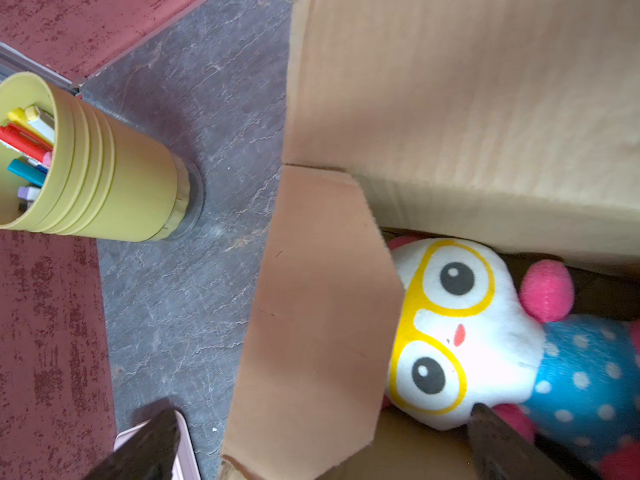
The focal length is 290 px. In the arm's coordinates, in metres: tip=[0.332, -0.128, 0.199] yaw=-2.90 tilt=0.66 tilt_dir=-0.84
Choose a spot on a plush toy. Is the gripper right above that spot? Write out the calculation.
Plush toy: at (592, 380)
Going straight down, the gripper lands at: (336, 405)
Error right in the image ≈ 0.119 m
Error up in the image ≈ -0.007 m (as if seen from straight overhead; perspective puts the point's pixel above the landing spot)
Image right, in the arm's axes = (cos(yaw), sin(yaw)) = (cos(-2.90), sin(-2.90)) = (-0.971, -0.239)
Image up, in the arm's axes = (-sin(yaw), cos(yaw)) = (0.239, -0.971)
Move = error right * image right + error up * image up = 0.119 * (-0.971, -0.239) + (-0.007) * (0.239, -0.971) = (-0.117, -0.022) m
New position = tip + move = (0.332, -0.128) + (-0.117, -0.022) = (0.215, -0.150) m
Distance to move = sqrt((-0.117)^2 + (-0.022)^2) = 0.119 m
Lined up (within 0.02 m)? 0.119 >= 0.02, so no
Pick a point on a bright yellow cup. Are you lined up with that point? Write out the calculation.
Bright yellow cup: at (115, 190)
Going straight down, the gripper lands at: (336, 405)
Error right in the image ≈ -0.217 m
Error up in the image ≈ 0.120 m
Image right, in the arm's axes = (cos(yaw), sin(yaw)) = (cos(-2.90), sin(-2.90)) = (-0.971, -0.239)
Image up, in the arm's axes = (-sin(yaw), cos(yaw)) = (0.239, -0.971)
Move = error right * image right + error up * image up = -0.217 * (-0.971, -0.239) + 0.120 * (0.239, -0.971) = (0.239, -0.065) m
New position = tip + move = (0.332, -0.128) + (0.239, -0.065) = (0.571, -0.193) m
Distance to move = sqrt(0.239^2 + (-0.065)^2) = 0.248 m
Lined up (within 0.02 m)? 0.248 >= 0.02, so no
